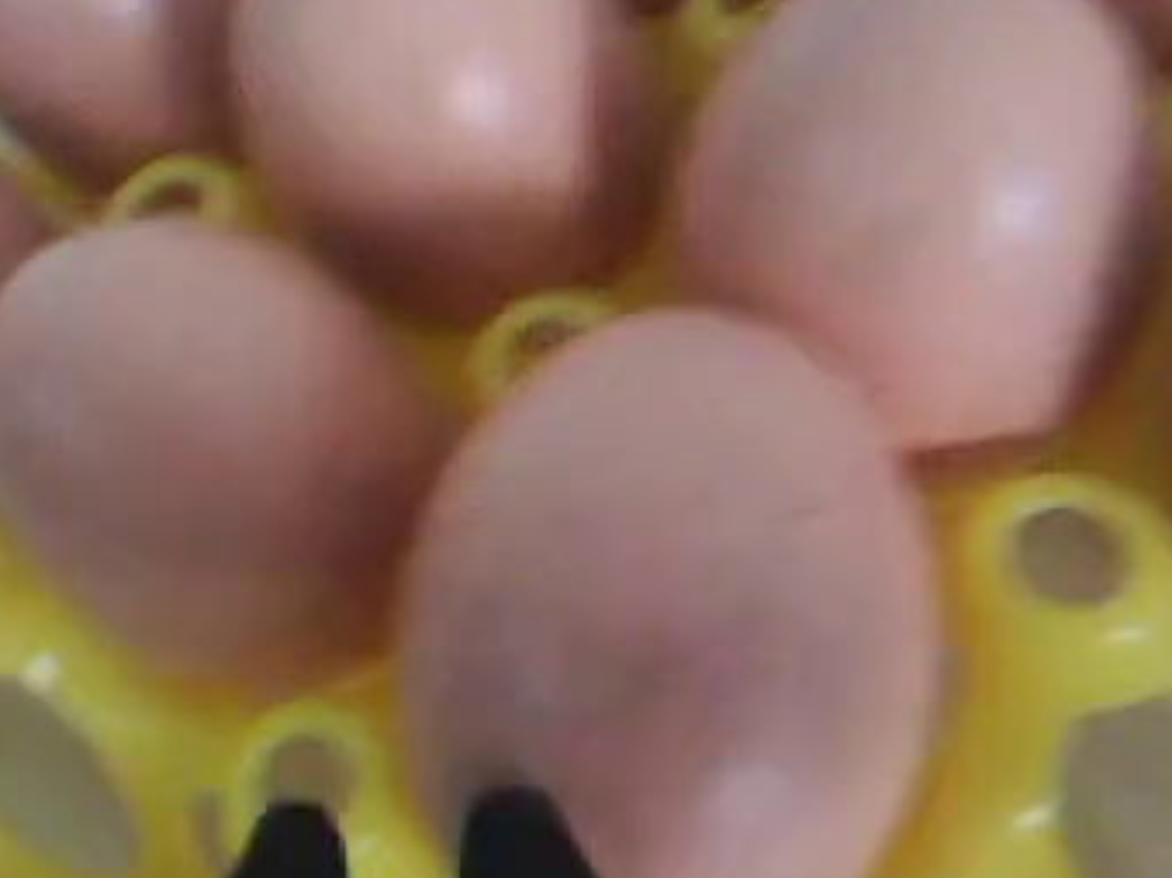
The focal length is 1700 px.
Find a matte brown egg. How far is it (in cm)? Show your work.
Position in the image: (209, 440)
Opposite edges: (127, 642), (266, 240)
Size in pixels = √((266 − 127)² + (642 − 240)²) = 425 px
Actual size ≈ 3.9 cm
Distance = focal length × actual size / size in pixels = 1700 × 3.9 / 425 = 15.6 cm
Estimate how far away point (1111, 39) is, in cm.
14.0
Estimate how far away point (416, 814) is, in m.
0.146
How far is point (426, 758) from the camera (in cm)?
13.7
